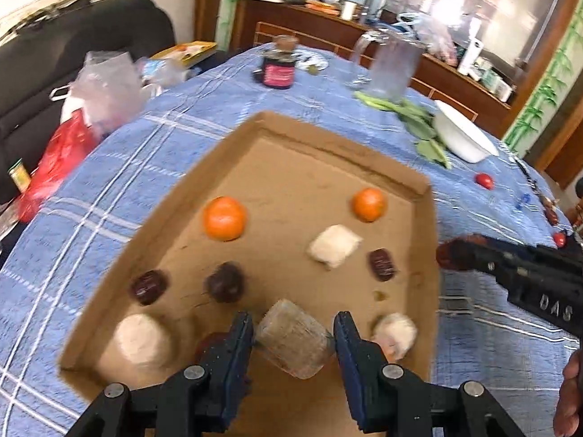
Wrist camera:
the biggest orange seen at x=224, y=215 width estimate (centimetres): 3.2
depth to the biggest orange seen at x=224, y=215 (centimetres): 19.2
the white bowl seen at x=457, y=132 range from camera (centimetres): 36.5
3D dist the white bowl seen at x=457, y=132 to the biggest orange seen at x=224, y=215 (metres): 0.399
